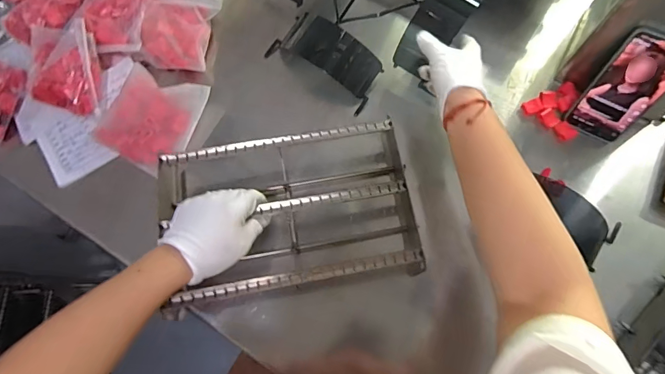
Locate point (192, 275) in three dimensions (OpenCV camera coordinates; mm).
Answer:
(-145, 91, 441)

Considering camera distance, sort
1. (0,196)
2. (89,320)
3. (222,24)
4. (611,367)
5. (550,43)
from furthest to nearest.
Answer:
(0,196)
(550,43)
(222,24)
(89,320)
(611,367)

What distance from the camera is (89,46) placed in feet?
1.967

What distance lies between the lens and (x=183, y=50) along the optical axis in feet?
2.065

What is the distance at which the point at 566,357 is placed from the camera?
27.4cm

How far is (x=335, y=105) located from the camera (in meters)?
0.622

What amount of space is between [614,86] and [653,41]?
72 mm

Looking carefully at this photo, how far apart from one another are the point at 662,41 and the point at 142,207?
2.234 ft

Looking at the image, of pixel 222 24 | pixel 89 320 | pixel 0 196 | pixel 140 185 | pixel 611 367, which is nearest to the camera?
pixel 611 367

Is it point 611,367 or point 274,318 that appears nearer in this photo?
point 611,367

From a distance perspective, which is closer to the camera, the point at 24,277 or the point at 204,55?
the point at 204,55

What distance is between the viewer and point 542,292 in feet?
1.088

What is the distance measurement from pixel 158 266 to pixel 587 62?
617mm

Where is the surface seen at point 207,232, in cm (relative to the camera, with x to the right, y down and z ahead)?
(-13.1, 4.7, 44.6)

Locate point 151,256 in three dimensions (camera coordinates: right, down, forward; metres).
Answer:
(-0.187, 0.071, 0.441)

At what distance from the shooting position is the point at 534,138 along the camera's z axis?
0.860 m

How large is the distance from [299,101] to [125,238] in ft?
1.016

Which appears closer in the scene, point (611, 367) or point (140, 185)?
point (611, 367)

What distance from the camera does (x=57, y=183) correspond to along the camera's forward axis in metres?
0.590

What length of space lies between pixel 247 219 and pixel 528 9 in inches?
22.40

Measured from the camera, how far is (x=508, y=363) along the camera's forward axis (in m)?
0.299

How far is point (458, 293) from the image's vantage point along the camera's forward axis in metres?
0.638

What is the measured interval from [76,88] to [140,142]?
0.124 metres
